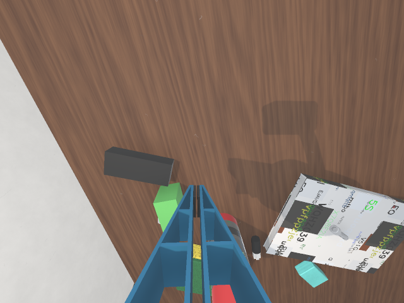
How far do I shift left or right to line up with the bolt seen at <338, 231>?
21.1 cm right
Does the end effector have to travel left to line up with the plug seen at <255, 246>? Write 1 for yes and 0 for no.
0
How far is it, along the gripper's heading, from the fingertips to the book seen at <344, 210>?
8.9 cm
Along the approach direction, how far is the plug seen at <255, 246> past the fingertips?
9.1 cm
